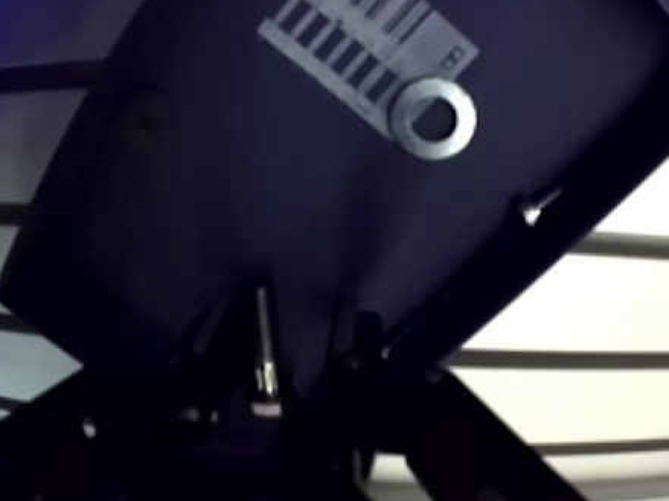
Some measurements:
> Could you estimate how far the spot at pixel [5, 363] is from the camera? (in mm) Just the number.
229
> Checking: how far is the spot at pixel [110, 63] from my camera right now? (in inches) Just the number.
5.4
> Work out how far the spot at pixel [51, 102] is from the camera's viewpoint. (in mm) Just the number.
172
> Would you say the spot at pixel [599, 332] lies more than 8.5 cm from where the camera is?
yes
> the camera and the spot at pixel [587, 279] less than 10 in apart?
yes
